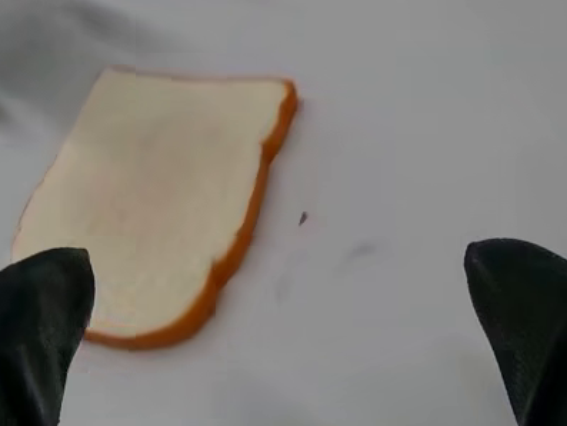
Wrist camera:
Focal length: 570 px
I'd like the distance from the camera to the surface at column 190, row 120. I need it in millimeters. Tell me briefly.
About 255 millimetres from the camera.

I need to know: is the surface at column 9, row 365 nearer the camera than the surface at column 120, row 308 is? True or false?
true

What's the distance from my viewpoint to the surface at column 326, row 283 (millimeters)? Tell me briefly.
Close to 212 millimetres.

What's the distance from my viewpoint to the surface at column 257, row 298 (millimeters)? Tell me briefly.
Depth: 212 millimetres.

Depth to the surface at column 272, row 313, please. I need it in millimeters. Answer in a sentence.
I'd say 208 millimetres.

